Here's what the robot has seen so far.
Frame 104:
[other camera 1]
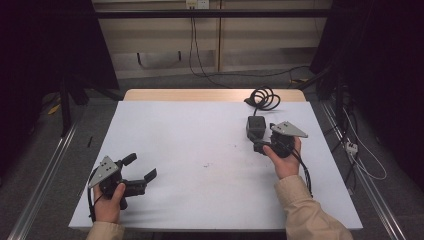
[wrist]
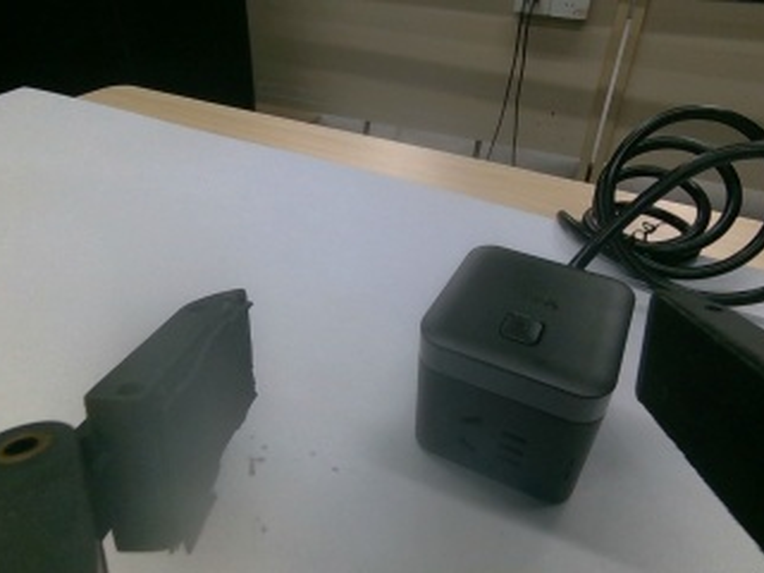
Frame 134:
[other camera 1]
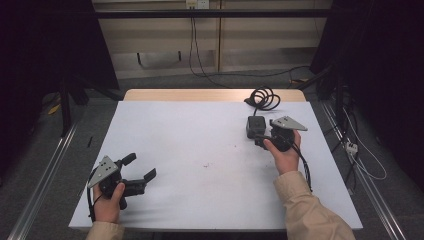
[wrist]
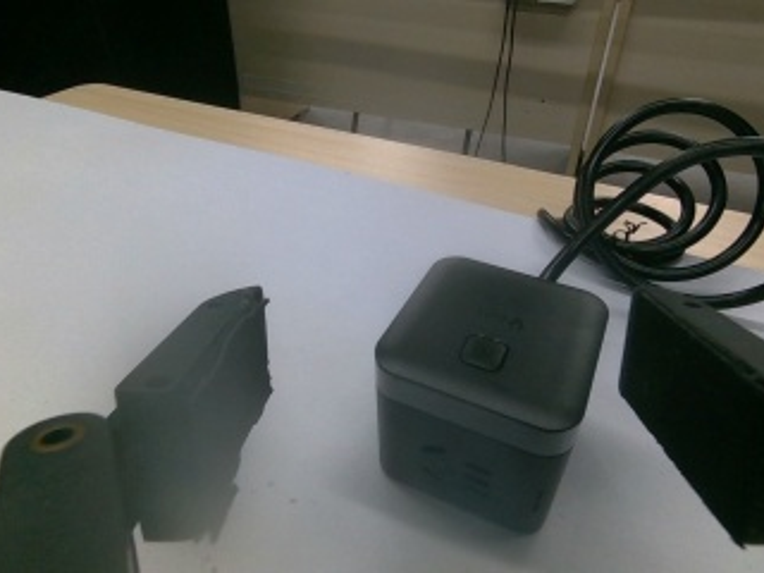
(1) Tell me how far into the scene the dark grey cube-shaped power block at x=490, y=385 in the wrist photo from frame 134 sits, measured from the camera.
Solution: About 140mm.
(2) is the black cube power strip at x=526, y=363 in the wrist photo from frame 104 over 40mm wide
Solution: Yes
